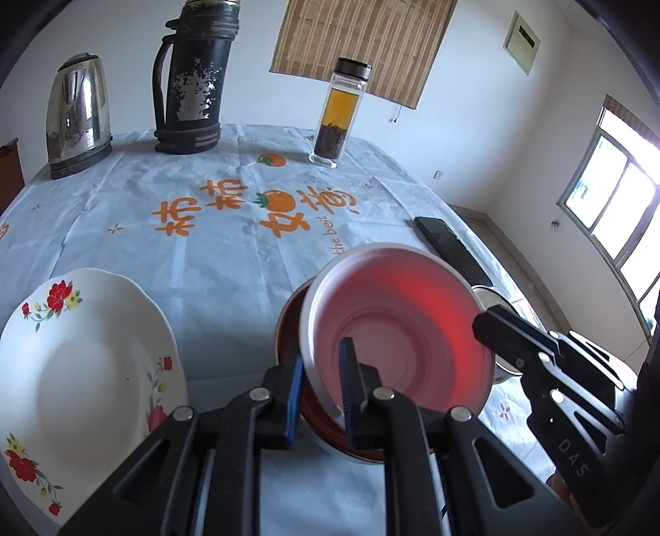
Looking through the camera, the point at (348, 71) is about 31.7 centimeters away.
Relative to the camera, the point at (268, 435) sits at a depth of 6.6 centimeters.
The point at (348, 71) and the point at (276, 258) sit about 35.5 centimeters from each other.
When the point at (276, 258) and the point at (441, 282) are compared by distance to the camera, the closer is the point at (441, 282).
The z-distance from the camera to the point at (404, 117) is 167.3 centimeters.
The Euclidean distance from the point at (370, 129) to the point at (404, 117) measures 33.3 centimeters.
The point at (130, 391) appears at a camera distance of 11.2 centimeters.
